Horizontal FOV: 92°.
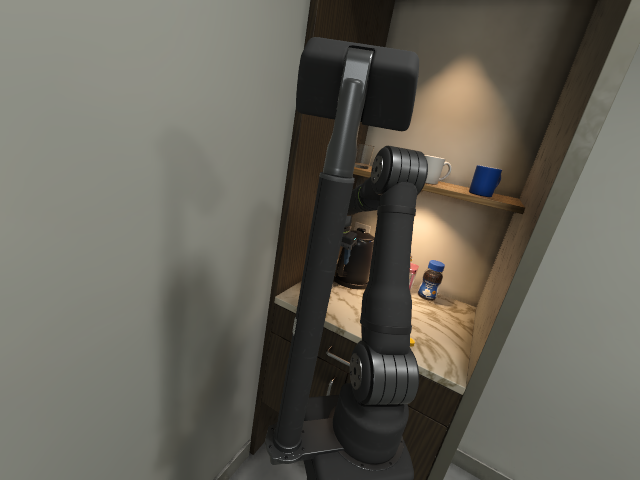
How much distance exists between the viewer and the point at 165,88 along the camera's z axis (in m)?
0.584

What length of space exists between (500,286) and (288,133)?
2.571 ft

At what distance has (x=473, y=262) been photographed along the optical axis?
131.9 centimetres

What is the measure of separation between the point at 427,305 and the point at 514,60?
0.976m

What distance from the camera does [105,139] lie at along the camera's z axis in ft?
1.714

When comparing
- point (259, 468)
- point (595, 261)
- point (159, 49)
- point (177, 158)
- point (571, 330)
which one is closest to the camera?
point (159, 49)

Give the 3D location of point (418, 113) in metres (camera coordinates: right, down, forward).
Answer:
(0.419, -0.538, 1.301)

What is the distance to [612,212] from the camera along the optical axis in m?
1.076

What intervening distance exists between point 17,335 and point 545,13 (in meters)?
1.658

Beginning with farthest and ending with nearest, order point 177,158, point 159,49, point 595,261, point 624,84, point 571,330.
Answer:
point 571,330 > point 595,261 > point 624,84 > point 177,158 > point 159,49

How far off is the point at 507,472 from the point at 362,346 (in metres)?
1.455

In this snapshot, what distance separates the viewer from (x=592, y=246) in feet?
3.682

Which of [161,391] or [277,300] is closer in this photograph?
[161,391]

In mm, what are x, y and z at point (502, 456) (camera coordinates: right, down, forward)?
(863, 1024, 1447)

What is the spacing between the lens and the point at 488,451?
1.475 meters

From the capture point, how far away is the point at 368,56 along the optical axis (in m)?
0.387

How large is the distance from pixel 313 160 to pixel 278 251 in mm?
347

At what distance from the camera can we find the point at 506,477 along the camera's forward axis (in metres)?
1.446

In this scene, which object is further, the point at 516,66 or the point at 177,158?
the point at 516,66

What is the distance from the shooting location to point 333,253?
474 mm

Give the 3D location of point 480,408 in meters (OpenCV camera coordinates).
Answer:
(0.760, 0.798, 1.450)

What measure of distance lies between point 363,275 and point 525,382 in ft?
2.779

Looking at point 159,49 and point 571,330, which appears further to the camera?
point 571,330
